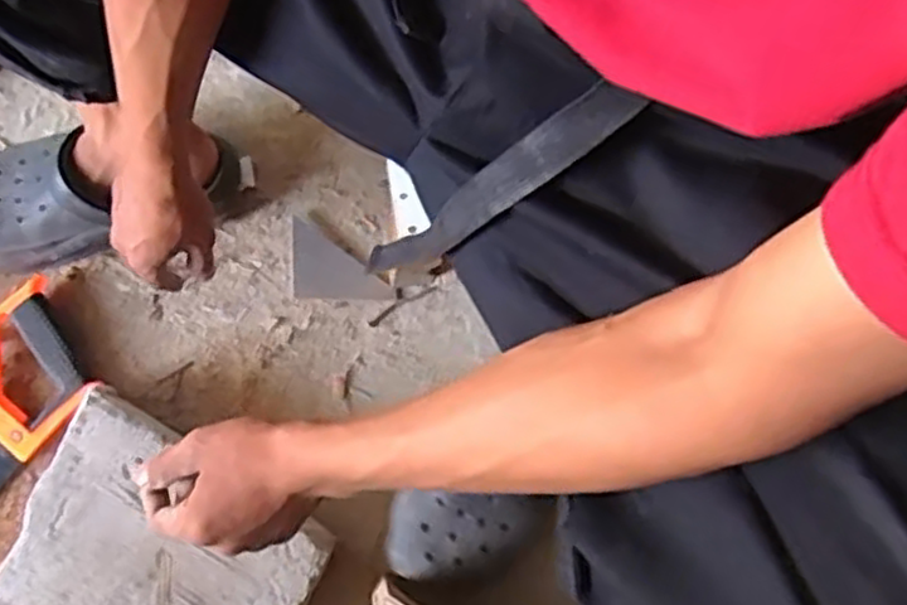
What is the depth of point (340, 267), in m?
0.810
